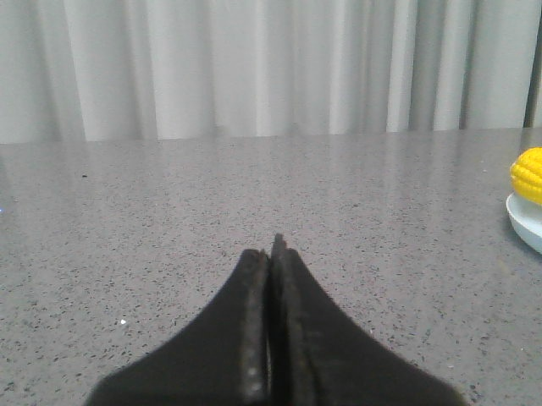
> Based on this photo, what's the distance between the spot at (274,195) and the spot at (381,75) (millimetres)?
388 mm
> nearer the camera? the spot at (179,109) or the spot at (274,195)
The spot at (274,195)
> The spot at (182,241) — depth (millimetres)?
362 mm
